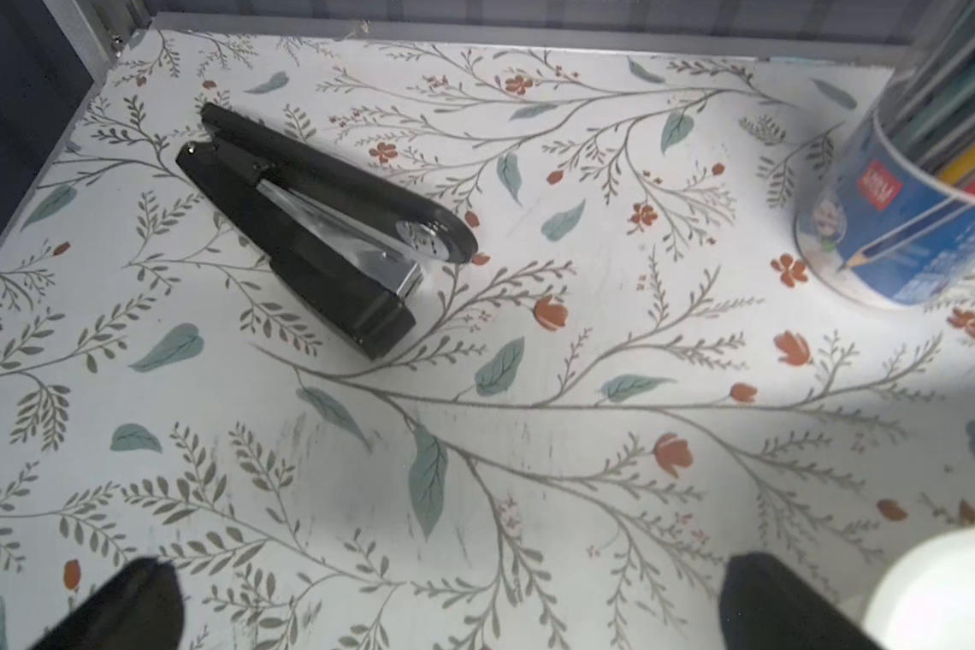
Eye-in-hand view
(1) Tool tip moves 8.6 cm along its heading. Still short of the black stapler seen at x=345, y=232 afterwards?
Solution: yes
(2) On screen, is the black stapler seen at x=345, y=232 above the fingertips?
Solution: Yes.
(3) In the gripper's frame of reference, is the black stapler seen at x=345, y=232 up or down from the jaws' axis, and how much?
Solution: It's 2.3 cm down.
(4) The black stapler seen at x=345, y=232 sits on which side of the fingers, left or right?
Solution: Going by the photo, left.
